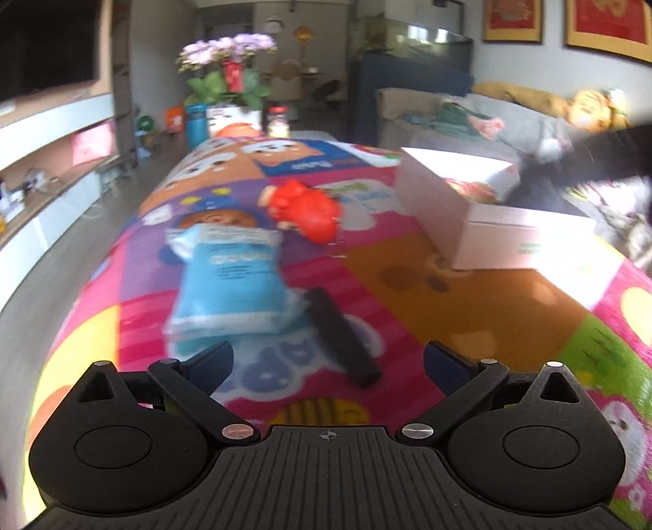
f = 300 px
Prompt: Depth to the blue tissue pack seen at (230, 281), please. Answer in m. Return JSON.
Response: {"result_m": 0.17}

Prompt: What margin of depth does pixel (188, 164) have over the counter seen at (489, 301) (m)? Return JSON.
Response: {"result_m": 0.26}

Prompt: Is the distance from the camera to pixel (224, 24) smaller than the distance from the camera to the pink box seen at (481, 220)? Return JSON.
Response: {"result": false}

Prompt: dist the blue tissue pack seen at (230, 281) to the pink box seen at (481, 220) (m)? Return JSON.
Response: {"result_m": 0.21}

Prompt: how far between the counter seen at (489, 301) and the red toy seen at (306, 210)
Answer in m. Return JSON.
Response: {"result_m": 0.18}

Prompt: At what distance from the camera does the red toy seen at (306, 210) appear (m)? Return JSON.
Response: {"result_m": 0.27}

